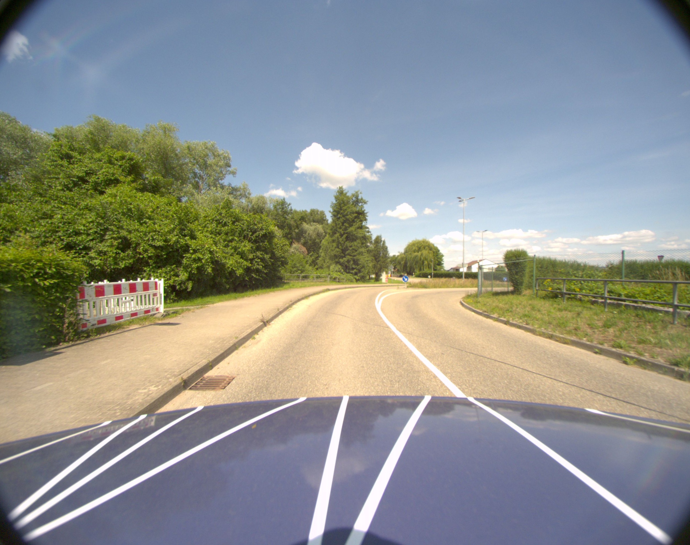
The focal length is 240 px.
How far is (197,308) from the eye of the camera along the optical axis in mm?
9791

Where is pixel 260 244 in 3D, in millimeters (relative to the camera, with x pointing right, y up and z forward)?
(-5919, 2105, 16704)

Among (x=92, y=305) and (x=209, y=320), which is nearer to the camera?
(x=92, y=305)

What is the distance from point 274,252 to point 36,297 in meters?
16.9

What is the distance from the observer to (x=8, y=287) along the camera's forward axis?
12.5ft

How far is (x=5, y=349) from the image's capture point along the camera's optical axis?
3724mm

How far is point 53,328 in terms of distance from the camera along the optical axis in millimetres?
4474

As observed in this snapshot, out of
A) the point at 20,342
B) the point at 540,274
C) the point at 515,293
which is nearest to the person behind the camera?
the point at 20,342

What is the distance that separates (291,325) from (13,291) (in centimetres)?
546

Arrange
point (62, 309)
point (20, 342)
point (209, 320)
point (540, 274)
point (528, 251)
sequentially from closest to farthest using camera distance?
point (20, 342)
point (62, 309)
point (209, 320)
point (528, 251)
point (540, 274)

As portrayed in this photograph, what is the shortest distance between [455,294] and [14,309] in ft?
67.0

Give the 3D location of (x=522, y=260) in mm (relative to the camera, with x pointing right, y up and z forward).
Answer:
(9234, 755, 12718)

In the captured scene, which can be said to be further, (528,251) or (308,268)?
(308,268)

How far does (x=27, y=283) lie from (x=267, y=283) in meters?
16.4

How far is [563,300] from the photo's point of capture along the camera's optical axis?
9.55 metres

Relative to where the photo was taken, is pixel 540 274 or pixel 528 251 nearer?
pixel 528 251

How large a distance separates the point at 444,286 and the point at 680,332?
19475 mm

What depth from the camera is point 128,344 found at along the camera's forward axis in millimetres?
4945

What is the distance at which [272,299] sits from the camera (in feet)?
43.6

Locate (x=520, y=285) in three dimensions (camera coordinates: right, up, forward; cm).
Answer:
(921, -53, 1285)

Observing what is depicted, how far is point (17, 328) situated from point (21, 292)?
0.57m

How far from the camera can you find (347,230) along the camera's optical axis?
122 feet

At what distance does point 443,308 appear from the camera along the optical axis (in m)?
11.0
